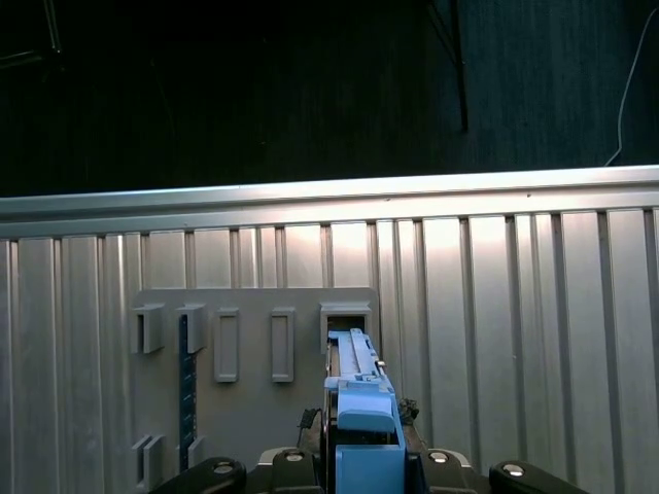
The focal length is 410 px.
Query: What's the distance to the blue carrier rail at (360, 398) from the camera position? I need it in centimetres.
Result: ~13.1 centimeters.
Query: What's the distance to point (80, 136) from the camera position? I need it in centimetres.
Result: ~118.1 centimeters.
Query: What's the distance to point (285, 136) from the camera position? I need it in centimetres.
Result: ~115.5 centimeters.
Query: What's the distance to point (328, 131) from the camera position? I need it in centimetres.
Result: ~115.0 centimeters.
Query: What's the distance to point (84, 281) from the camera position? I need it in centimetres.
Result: ~35.2 centimeters.
